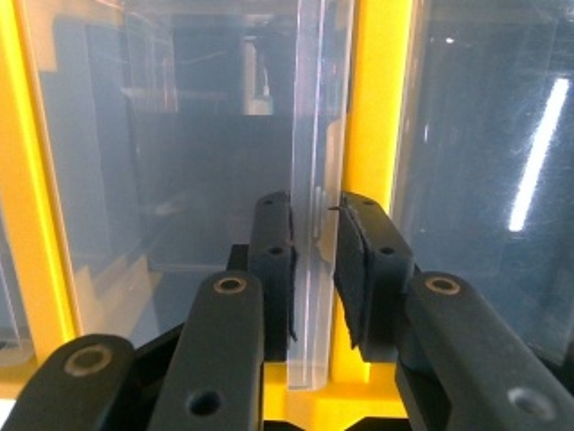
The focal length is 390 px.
Could you estimate how far the spot at pixel (295, 367) is from the camera?
A. 10.2 centimetres
B. 20.1 centimetres
Answer: A
Which is the more distant of the spot at pixel (556, 130) and the spot at pixel (33, 114)?
A. the spot at pixel (556, 130)
B. the spot at pixel (33, 114)
Answer: A
Checking: how far is the spot at pixel (456, 329) from my camera right now?
A. 11.0 centimetres
B. 3.5 centimetres
C. 6.2 centimetres
Answer: C
I want to know how far the spot at pixel (494, 252) is from the camera.
A. 163.0 centimetres
B. 17.7 centimetres
C. 77.7 centimetres
D. 37.1 centimetres
Answer: B
whether the spot at pixel (546, 218) is farther from the viewer than the spot at pixel (402, 281)
A. Yes
B. No
Answer: A
